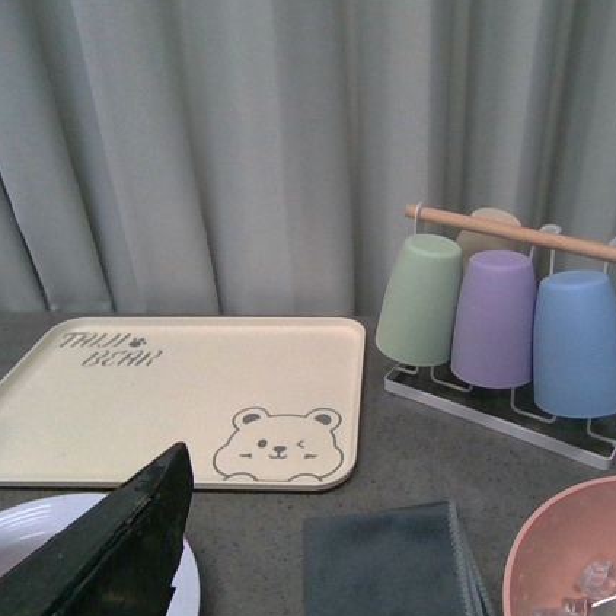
The plate at pixel (6,538) would end up on which side, right or left, if the picture were turned through 180°? Return JSON.

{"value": "right"}

If this photo were cropped to just its left half, would most of the plate at pixel (6,538) survive the crop? Return JSON.

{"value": "yes"}

